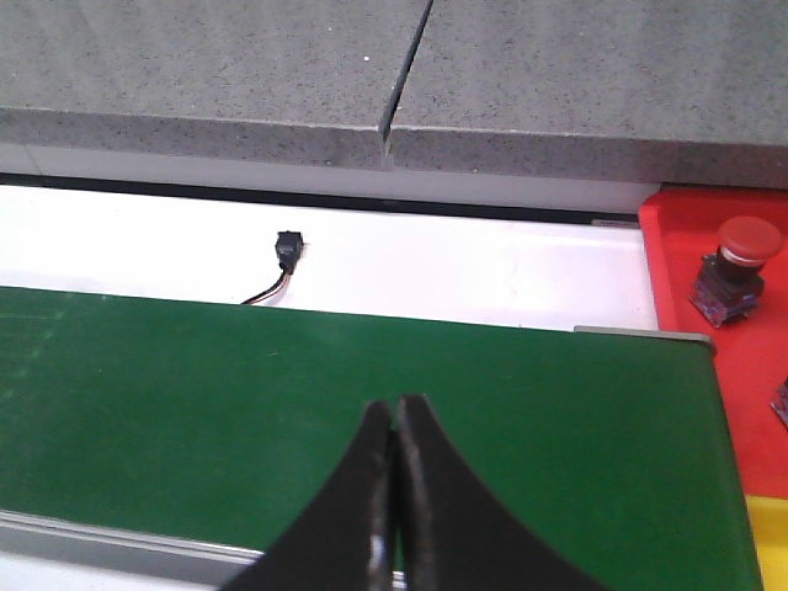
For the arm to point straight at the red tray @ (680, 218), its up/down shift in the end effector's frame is 5.4 centimetres down.
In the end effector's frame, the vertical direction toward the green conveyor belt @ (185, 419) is down.
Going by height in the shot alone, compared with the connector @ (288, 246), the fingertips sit lower.
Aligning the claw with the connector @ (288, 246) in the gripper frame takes 9.1 centimetres left and 7.9 centimetres down.
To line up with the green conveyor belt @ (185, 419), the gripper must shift left.
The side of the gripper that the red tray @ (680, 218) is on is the right.
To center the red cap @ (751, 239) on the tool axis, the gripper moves 22.5 centimetres right and 4.1 centimetres down.
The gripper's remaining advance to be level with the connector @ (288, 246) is 38.5 centimetres.
